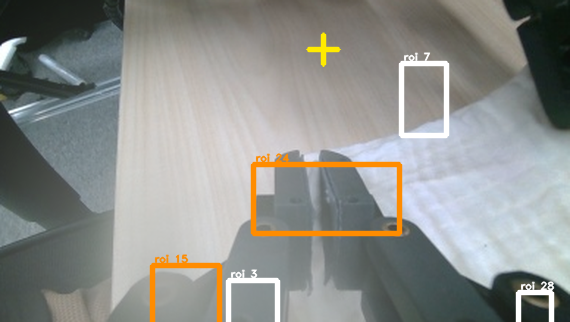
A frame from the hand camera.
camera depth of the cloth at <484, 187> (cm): 10.2
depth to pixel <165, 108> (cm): 15.3
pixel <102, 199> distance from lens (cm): 92.3
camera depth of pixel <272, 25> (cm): 17.4
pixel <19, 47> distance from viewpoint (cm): 128.5
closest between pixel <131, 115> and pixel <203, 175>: pixel <203, 175>
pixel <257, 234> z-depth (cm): 6.6
